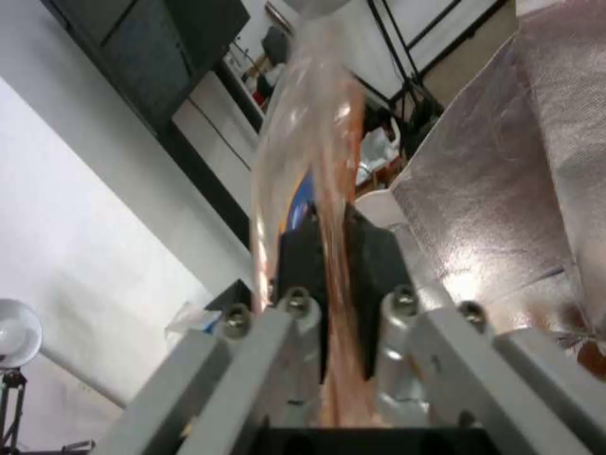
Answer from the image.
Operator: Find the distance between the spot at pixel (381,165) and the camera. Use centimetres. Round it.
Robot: 182
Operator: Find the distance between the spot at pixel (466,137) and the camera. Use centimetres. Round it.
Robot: 21
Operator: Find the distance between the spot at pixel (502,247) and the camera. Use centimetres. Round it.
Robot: 25
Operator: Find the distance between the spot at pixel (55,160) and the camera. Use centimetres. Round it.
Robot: 65
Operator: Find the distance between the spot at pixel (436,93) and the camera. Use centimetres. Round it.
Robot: 241
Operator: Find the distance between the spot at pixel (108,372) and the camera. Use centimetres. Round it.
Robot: 97
